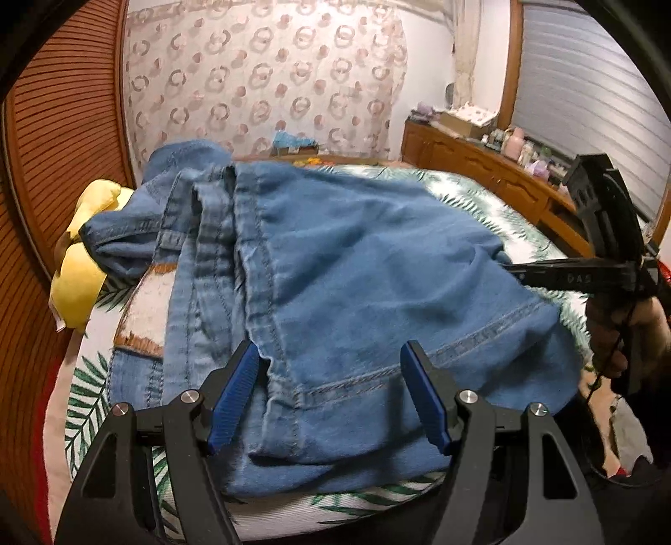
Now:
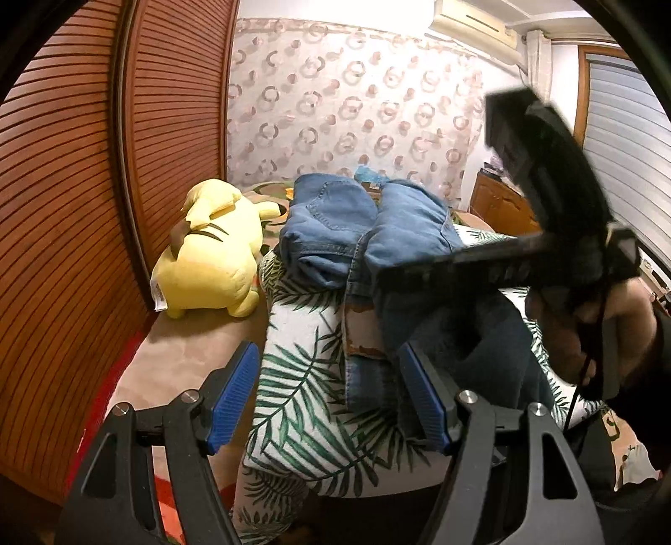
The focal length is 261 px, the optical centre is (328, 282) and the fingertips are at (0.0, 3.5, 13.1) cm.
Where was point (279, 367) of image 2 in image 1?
[82, 383]
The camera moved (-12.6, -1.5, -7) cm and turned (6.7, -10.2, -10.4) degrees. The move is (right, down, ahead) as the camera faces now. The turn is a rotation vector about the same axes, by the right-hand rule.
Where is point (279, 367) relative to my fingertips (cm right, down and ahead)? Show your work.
Same point in image 1: (82, 383)
Lens distortion: too large to triangulate
Depth ≈ 20.3 cm
Right of the camera ≈ -4.0 cm
Down from the camera ≈ 7.0 cm
Offset = (right, down, depth) - fingertips = (-4.0, 7.0, 20.3) - (0.0, 3.5, 13.1) = (-4.0, 3.5, 7.2) cm
Between the fingers? no
